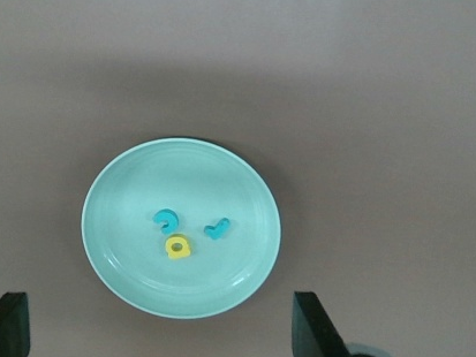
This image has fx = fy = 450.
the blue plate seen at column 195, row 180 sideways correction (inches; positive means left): -0.6
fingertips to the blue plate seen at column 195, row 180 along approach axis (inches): 11.0
